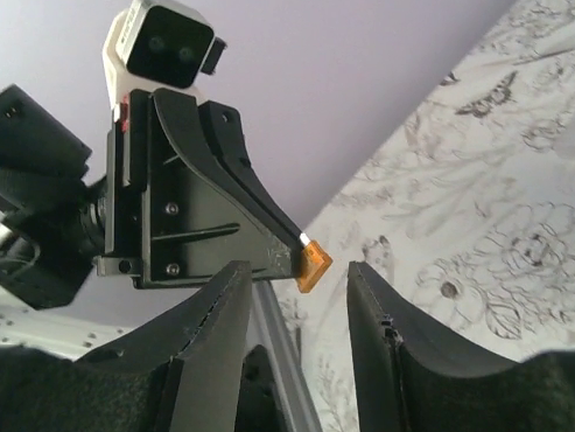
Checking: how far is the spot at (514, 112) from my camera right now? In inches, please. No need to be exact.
21in
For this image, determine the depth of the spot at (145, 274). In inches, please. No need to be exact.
9in
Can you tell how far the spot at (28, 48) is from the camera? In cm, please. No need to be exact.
62cm
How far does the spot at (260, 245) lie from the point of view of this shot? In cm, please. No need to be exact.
19cm
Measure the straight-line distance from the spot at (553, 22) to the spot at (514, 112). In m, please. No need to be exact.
0.16m
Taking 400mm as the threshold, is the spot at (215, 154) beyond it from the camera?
no
